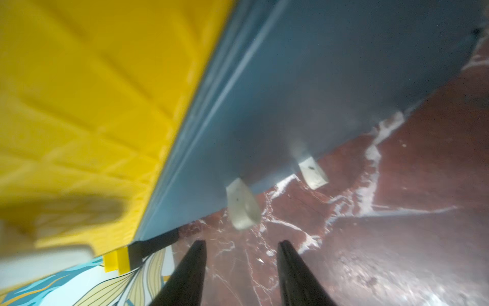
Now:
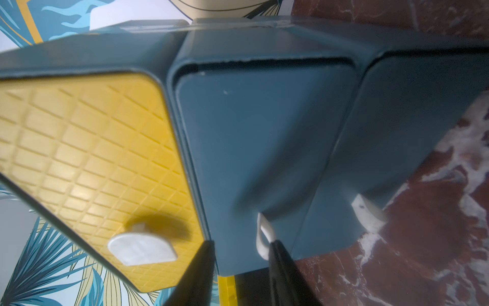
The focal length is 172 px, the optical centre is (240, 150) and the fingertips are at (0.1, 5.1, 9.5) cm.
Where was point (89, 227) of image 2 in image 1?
out of view
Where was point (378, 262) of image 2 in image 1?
[288, 195]
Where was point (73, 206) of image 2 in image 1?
out of view
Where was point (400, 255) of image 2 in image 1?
[308, 189]
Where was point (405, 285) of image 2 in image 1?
[305, 209]
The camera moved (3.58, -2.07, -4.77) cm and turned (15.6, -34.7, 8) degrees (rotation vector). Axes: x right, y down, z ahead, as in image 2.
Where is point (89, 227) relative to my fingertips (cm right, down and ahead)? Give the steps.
Match in image 1: out of view, so can't triangulate
Depth by eye ≈ 9.6 cm
Right of the camera ≈ -8.5 cm
Down from the camera ≈ 4.0 cm
Offset = (right, down, depth) - fingertips = (-8.5, 4.0, 9.6) - (0.1, 5.1, 9.5) = (-8.6, -1.1, 0.1) cm
Is that point where the fingertips would close? no
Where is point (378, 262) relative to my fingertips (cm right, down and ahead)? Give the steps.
Match in image 1: (288, 195)
Lens distortion: small
Corrected for the turn = (288, 195) rotated by (-15.6, 34.7, -8) degrees = (491, 274)
Parallax in x = 491 - 378 = 113 px
Pixels from centre = 491 - 240 = 251 px
Depth = (focal length × move right - pixels from centre × move ahead) / parallax = (172 × 3.58 - 251 × (-4.77)) / 113 = (615.76 - (-1197.27)) / 113 = 1813.03 / 113 = 16.0 cm
Right of the camera ≈ 12.9 cm
Down from the camera ≈ 9.7 cm
Offset = (right, down, depth) - fingertips = (12.9, 9.7, 16.0) - (0.1, 5.1, 9.5) = (12.8, 4.6, 6.5) cm
Is that point where the fingertips would close? no
